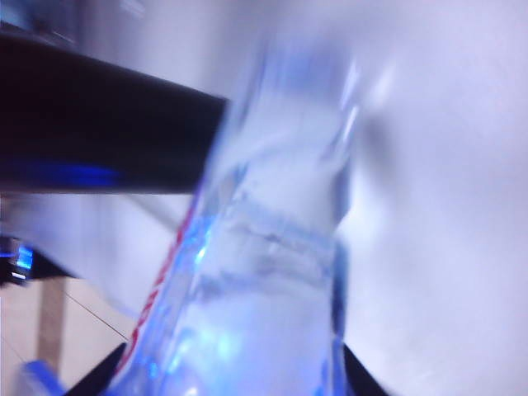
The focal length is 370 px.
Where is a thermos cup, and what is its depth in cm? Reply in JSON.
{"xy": [100, 133], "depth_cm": 15.9}
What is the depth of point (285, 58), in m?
0.227
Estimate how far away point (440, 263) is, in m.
0.182
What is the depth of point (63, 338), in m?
1.697
